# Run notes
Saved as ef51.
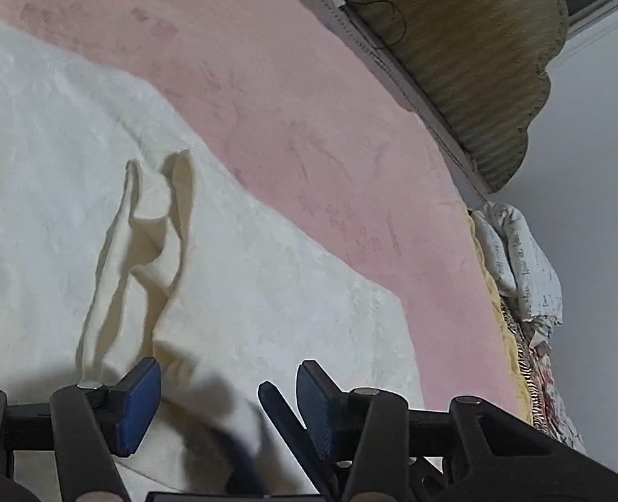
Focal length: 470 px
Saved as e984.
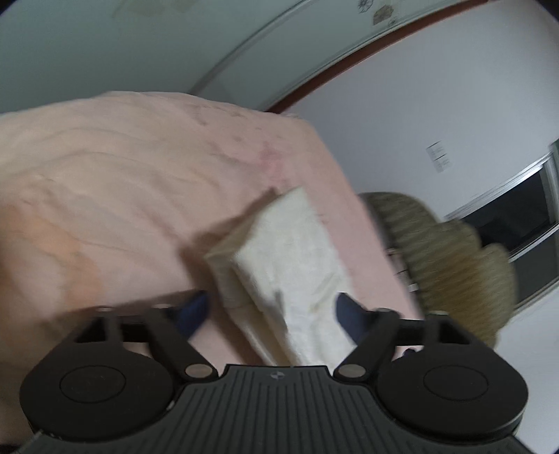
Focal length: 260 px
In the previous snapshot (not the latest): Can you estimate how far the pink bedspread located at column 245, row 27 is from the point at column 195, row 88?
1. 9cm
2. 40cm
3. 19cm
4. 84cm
3
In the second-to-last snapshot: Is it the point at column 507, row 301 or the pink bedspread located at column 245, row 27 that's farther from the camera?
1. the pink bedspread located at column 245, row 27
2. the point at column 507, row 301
2
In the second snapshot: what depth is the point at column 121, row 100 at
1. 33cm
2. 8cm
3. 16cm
3
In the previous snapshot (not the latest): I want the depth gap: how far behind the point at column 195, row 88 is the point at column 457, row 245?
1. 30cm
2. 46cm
2
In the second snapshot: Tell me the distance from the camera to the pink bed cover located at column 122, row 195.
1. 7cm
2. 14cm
2
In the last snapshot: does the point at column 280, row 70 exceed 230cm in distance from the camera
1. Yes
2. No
2
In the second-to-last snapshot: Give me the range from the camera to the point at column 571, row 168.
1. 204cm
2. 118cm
1
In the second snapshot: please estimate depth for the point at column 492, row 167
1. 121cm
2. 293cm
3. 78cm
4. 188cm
1
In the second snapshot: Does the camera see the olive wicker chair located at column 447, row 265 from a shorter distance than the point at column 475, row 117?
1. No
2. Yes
1
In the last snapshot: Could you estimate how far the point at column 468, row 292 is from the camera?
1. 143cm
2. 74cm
1
